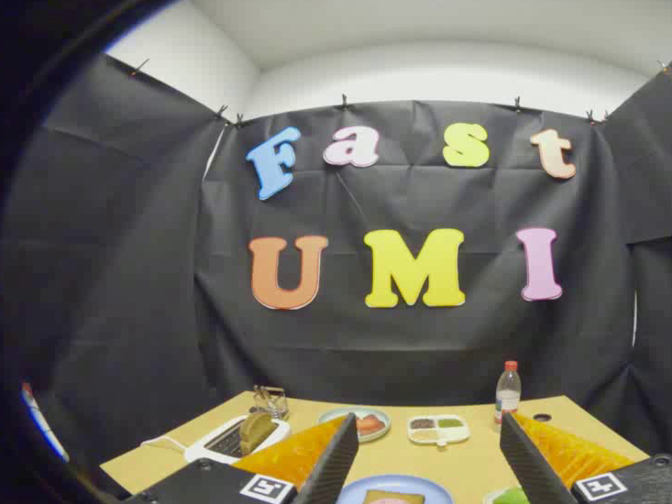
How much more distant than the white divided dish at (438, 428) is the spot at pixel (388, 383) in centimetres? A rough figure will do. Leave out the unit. 35
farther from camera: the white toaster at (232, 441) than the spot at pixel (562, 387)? no
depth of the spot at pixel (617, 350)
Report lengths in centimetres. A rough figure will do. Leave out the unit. 66
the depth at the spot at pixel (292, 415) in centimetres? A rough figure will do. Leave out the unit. 76
